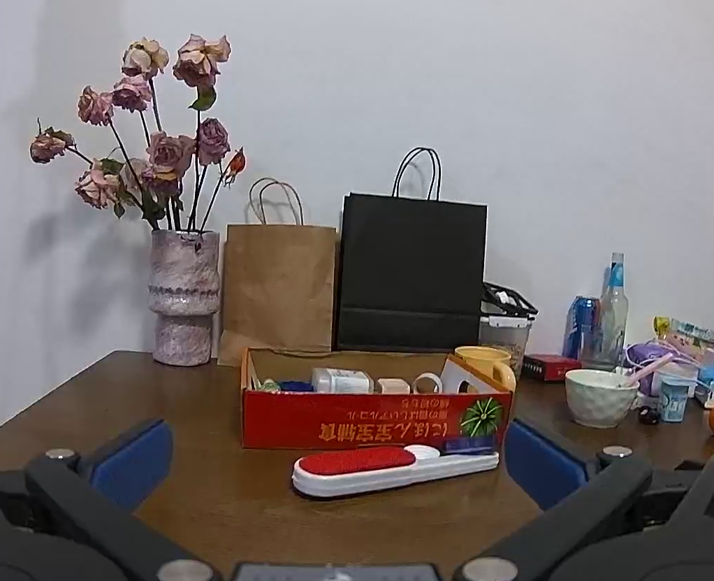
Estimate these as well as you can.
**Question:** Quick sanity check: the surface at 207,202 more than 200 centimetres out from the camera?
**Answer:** No

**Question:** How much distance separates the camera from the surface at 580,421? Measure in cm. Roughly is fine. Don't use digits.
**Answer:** Seventy-one centimetres

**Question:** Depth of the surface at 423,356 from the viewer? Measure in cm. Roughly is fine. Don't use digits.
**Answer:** Eighty-three centimetres

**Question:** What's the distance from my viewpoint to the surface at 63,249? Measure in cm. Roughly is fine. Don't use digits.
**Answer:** Ninety-six centimetres

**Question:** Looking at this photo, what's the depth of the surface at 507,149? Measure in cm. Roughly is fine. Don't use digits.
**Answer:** One hundred two centimetres

